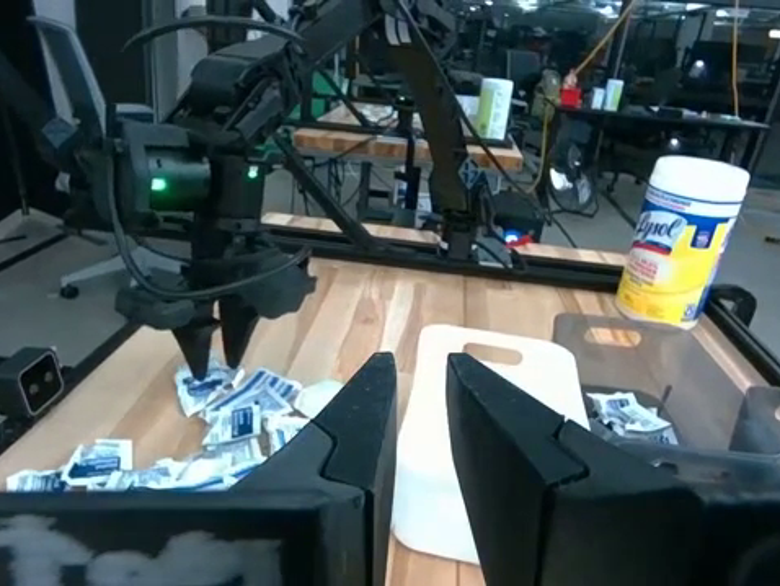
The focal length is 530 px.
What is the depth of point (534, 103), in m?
4.001
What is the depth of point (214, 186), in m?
0.417
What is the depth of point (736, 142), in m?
3.554
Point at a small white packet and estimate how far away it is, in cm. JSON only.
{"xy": [100, 457], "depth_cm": 42.3}
